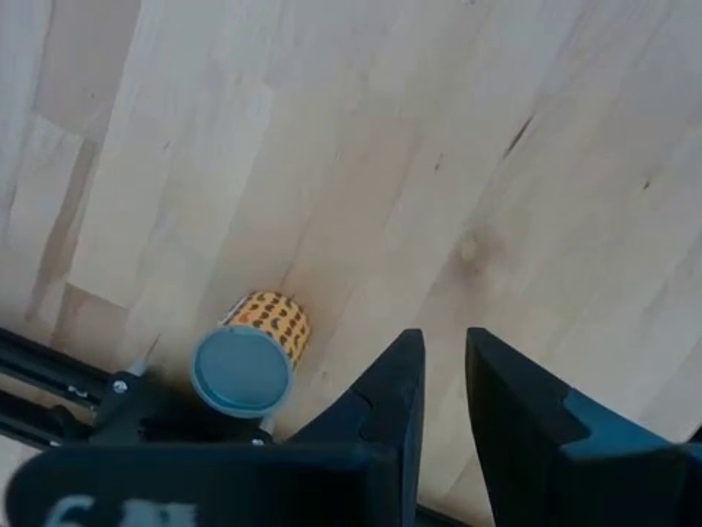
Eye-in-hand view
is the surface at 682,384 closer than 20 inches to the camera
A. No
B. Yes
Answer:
B
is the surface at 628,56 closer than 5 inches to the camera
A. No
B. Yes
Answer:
A
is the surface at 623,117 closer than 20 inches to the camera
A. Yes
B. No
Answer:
A
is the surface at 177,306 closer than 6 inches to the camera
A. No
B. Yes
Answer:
A
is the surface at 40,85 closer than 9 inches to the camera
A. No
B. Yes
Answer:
A
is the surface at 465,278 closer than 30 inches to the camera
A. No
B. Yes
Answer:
B
